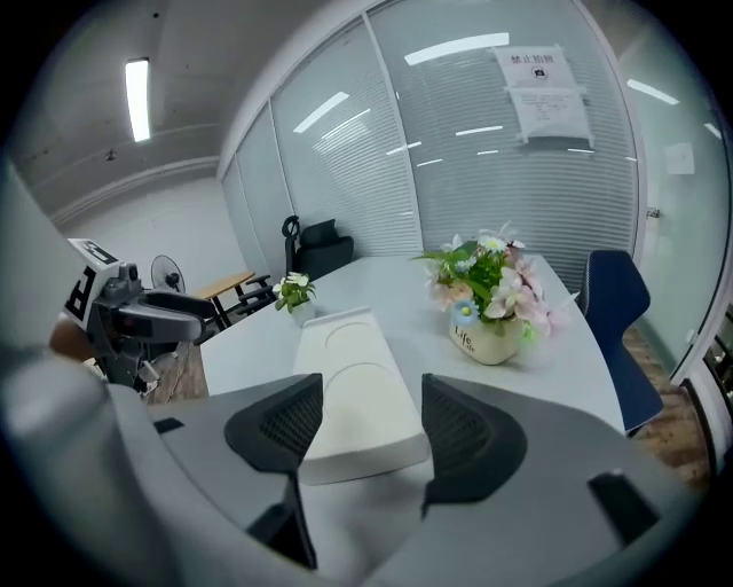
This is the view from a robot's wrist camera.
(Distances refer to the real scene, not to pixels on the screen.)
* **range pixel (280, 192) to pixel (457, 143):** 1.464 metres
* **pixel (333, 241) depth value:** 1.134 metres
* **pixel (523, 294) distance from viewpoint:** 0.143 metres
* **spatial distance pixel (423, 200) to pixel (230, 297):** 3.177 metres
* **pixel (423, 200) or pixel (217, 276) farther away:** Pixel (217, 276)
* **camera depth of pixel (280, 192):** 1.359 metres
